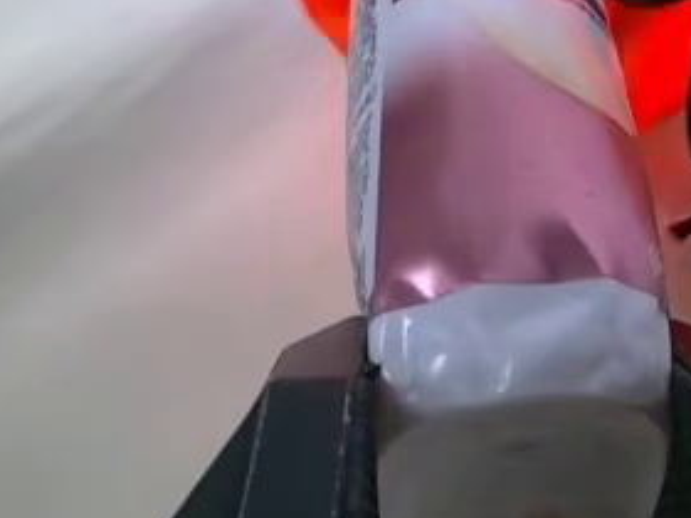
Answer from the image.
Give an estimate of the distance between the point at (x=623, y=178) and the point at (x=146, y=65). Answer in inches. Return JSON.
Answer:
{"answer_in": 9.9}
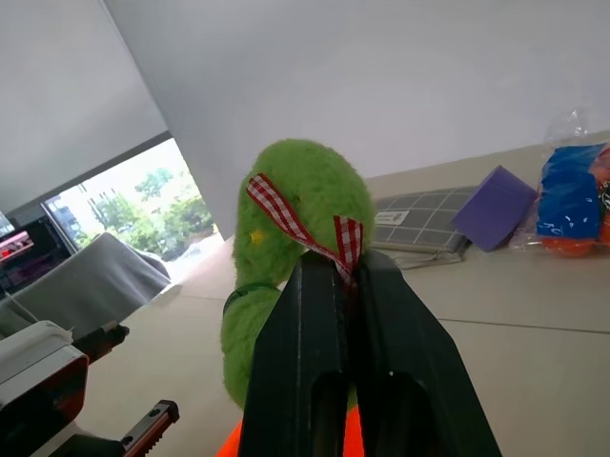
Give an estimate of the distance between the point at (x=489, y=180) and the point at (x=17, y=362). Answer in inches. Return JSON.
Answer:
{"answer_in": 15.7}
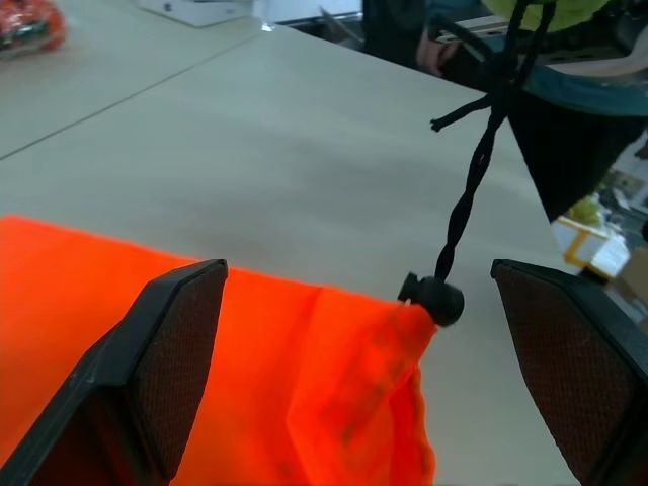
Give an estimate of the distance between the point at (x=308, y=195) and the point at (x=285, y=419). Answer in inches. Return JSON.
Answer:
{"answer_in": 7.0}
